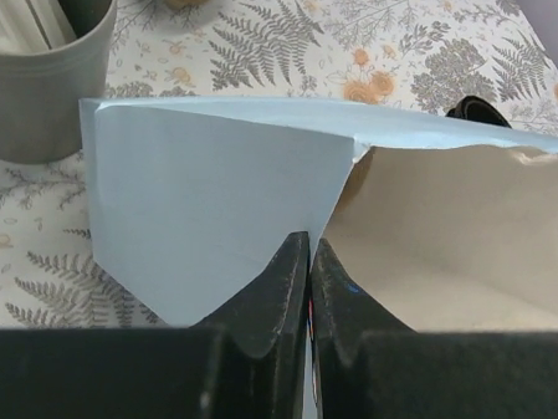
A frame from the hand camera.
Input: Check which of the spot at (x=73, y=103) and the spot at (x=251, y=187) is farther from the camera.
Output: spot at (x=73, y=103)
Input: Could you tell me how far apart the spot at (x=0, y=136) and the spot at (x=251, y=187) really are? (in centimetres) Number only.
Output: 25.2
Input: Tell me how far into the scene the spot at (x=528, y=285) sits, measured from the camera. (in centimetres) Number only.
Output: 29.1
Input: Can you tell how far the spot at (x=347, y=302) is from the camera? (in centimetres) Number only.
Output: 9.1
